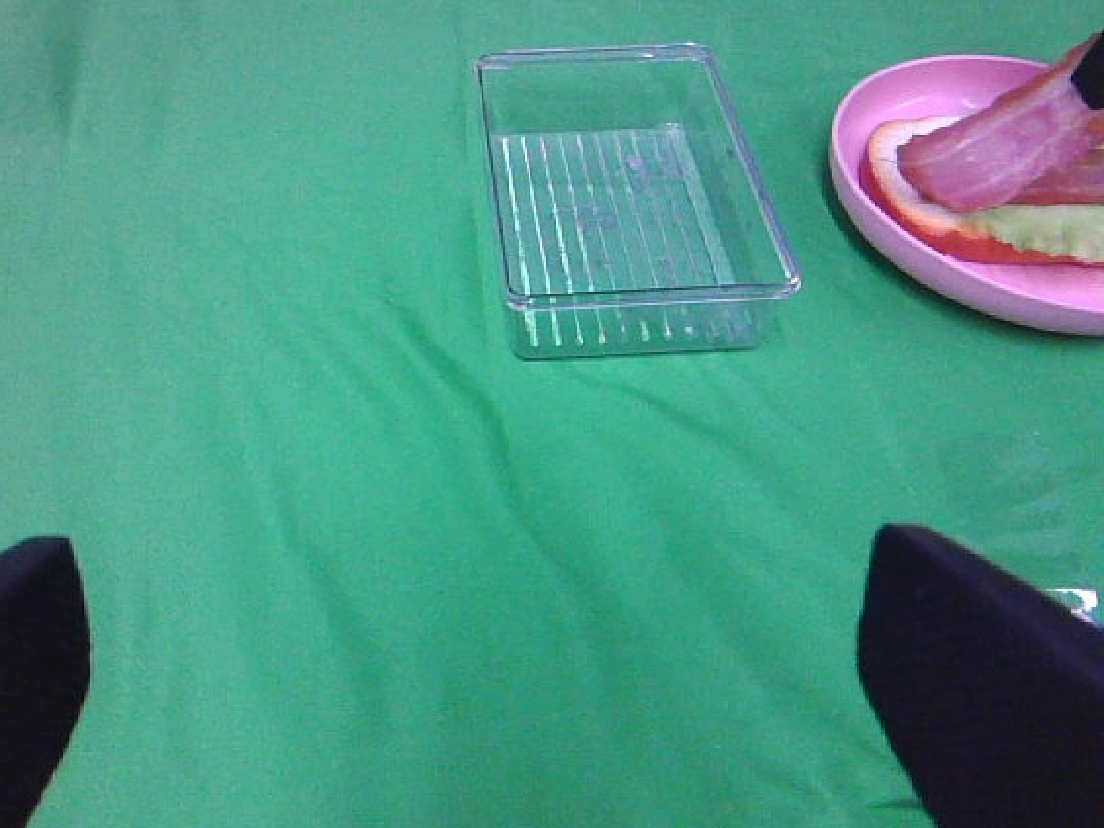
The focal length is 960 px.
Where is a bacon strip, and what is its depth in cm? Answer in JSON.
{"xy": [979, 161], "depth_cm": 49.7}
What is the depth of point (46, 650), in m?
0.11
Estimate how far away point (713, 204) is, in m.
0.53
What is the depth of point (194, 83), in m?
0.60
